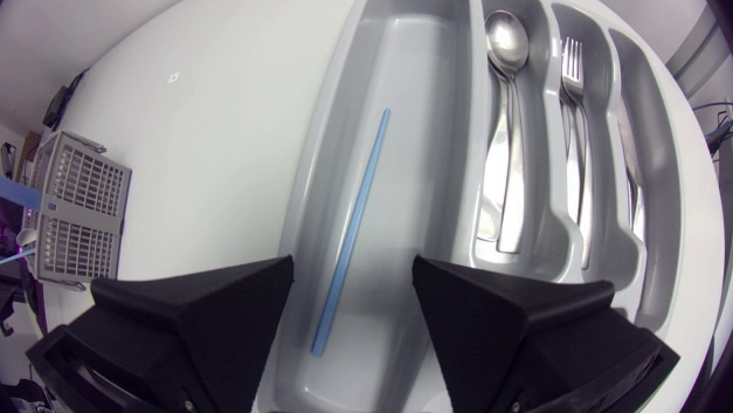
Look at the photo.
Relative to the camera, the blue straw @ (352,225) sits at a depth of 0.171 m.
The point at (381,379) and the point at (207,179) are 0.208 m apart.
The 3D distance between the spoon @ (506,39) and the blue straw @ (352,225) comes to 0.195 m.
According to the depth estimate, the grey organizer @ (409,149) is 0.178 m from the camera.
